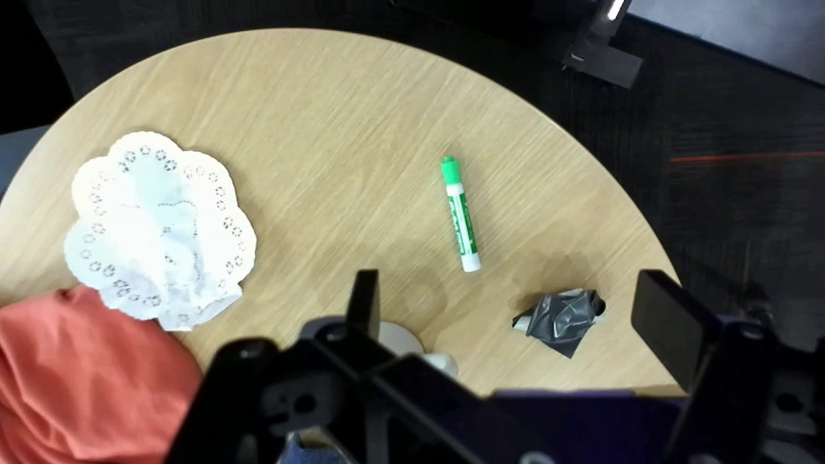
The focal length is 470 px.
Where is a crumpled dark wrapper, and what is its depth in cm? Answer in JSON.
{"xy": [560, 317], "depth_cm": 48.6}
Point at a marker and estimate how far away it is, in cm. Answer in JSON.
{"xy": [461, 216], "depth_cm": 47.1}
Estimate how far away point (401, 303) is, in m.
0.523
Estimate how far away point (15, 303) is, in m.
0.567
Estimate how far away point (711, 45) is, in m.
0.347
